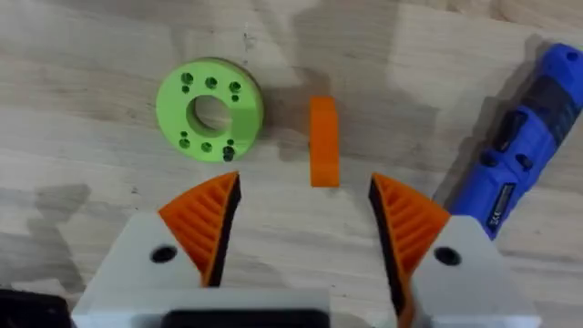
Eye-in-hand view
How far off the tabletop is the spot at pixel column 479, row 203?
0.038 m
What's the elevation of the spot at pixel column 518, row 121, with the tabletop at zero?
0.029 m
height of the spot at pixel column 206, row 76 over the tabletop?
0.020 m
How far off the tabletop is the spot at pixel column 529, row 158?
0.039 m
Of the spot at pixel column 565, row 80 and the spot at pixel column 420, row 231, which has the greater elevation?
the spot at pixel column 420, row 231
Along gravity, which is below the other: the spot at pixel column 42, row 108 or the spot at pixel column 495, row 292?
the spot at pixel column 42, row 108
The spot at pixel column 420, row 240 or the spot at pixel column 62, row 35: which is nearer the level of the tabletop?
the spot at pixel column 62, row 35
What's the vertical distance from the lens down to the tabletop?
0.282 m
